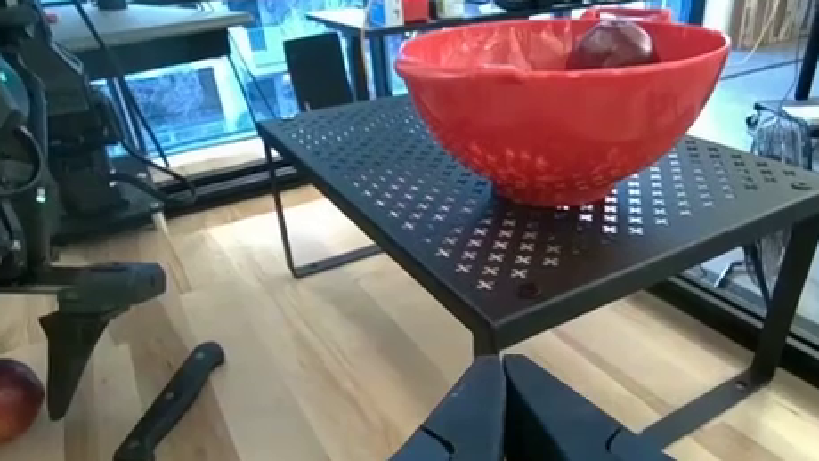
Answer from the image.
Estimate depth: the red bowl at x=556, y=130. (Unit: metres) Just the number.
0.224
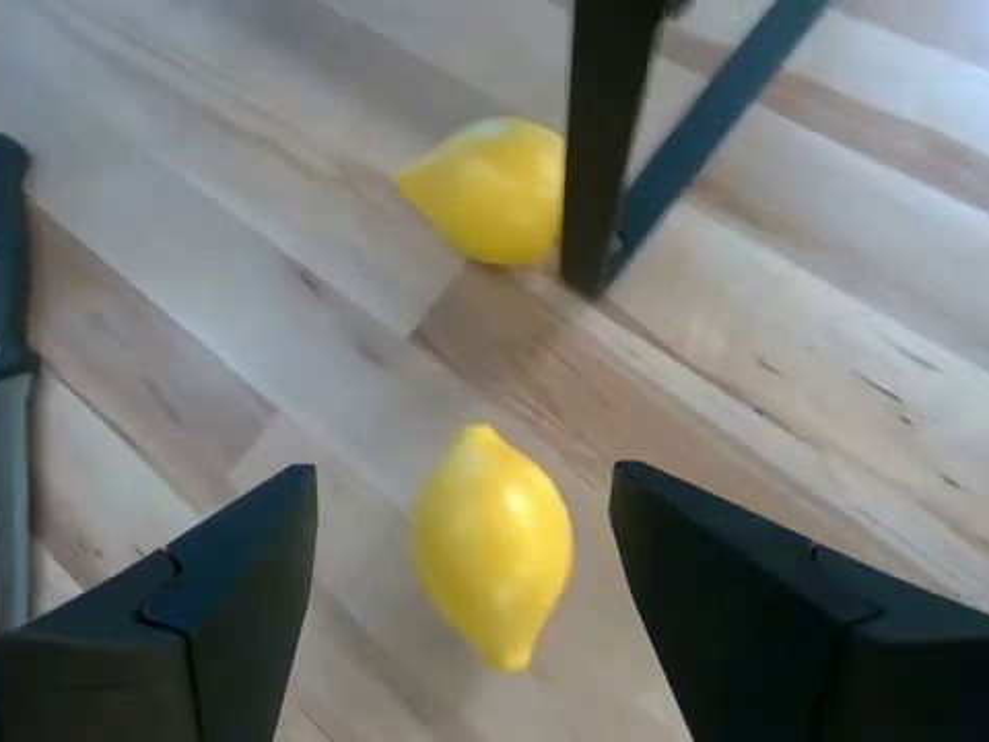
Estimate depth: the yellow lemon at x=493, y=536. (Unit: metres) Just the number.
0.170
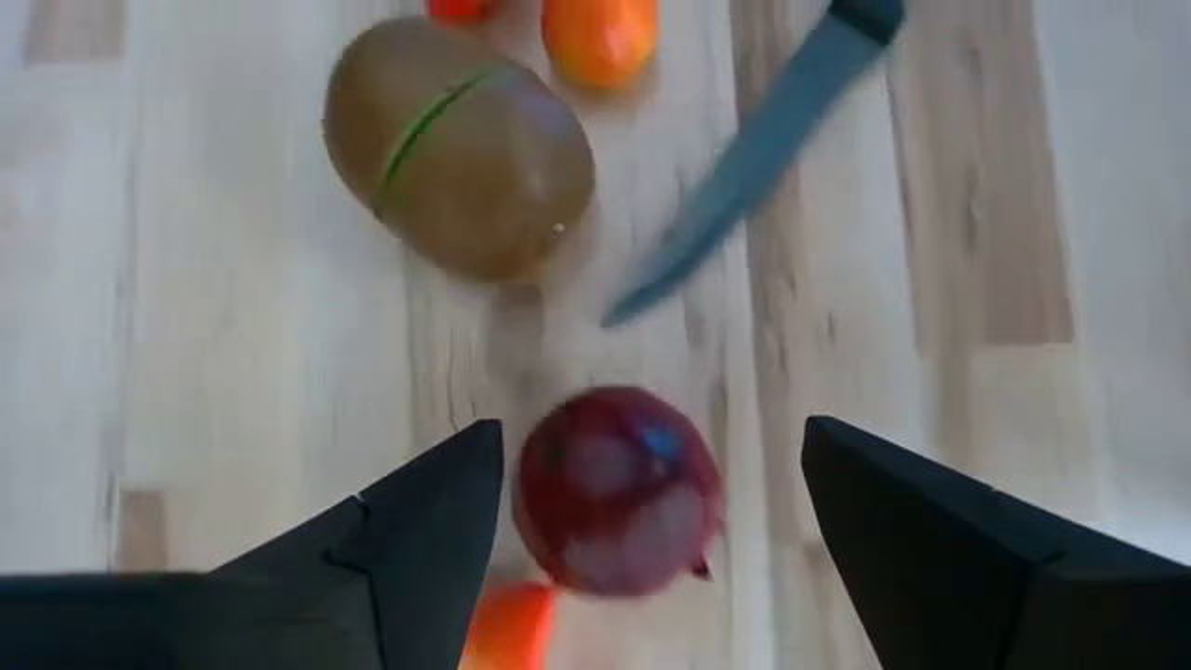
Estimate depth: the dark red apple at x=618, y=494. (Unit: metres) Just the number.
0.133
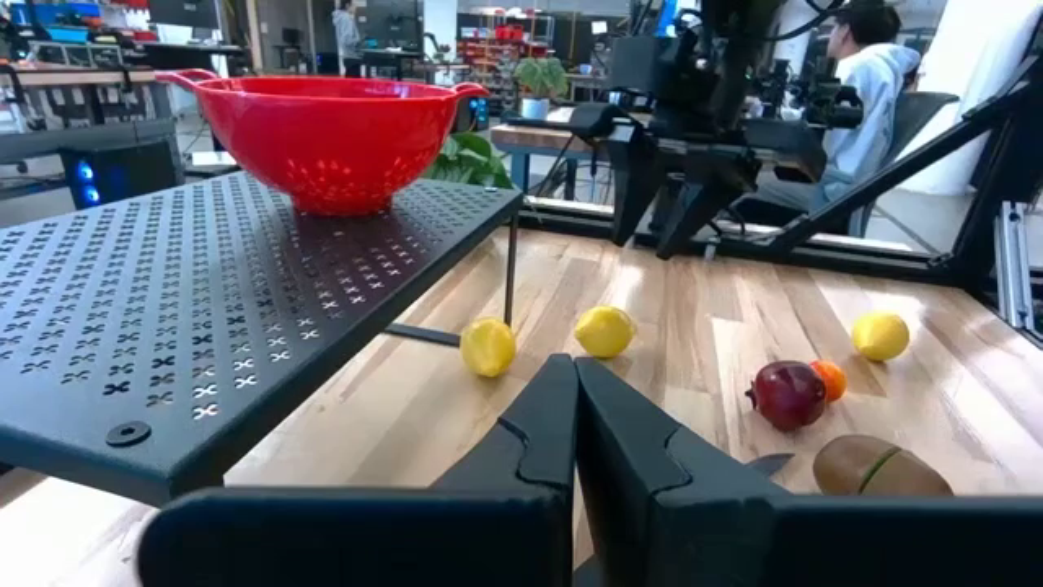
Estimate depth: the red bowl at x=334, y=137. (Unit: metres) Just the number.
0.270
